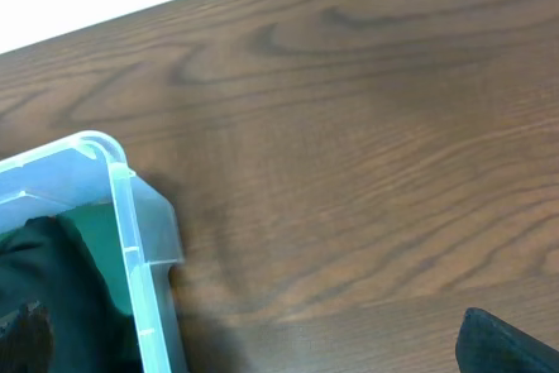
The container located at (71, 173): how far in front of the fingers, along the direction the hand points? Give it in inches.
Still 8.8 in.
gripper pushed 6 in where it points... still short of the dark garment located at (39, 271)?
yes
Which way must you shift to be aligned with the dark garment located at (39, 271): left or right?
Left, that's it.
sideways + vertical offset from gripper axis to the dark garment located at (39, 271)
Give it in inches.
Go 6.8 in to the left and 4.9 in down.
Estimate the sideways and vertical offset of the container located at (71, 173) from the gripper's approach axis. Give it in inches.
The alignment correction needed for the container located at (71, 173) in the gripper frame is 5.7 in to the left and 2.0 in down.
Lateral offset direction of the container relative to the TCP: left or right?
Looks like left.
